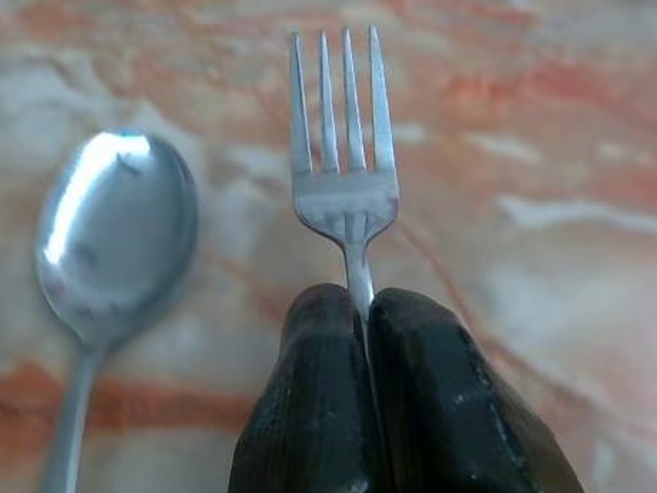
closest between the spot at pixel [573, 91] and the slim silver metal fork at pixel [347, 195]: slim silver metal fork at pixel [347, 195]
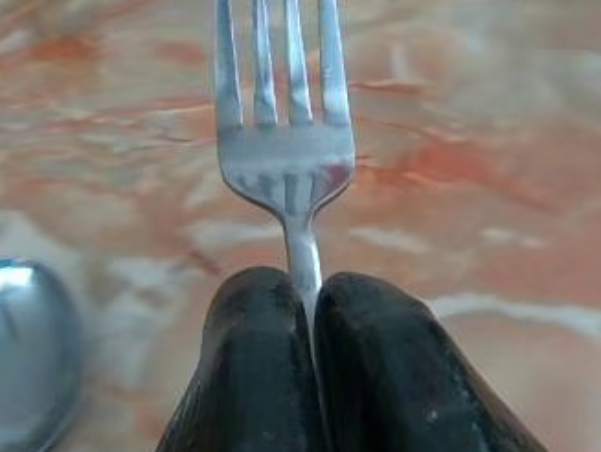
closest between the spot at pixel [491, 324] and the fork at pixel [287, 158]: fork at pixel [287, 158]
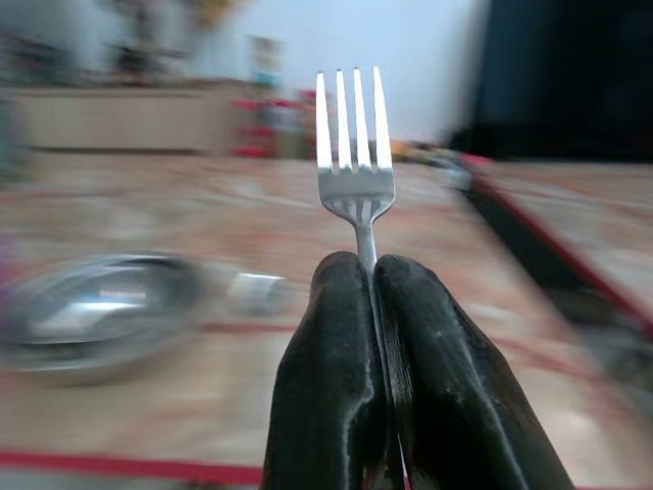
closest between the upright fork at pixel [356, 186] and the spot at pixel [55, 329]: upright fork at pixel [356, 186]
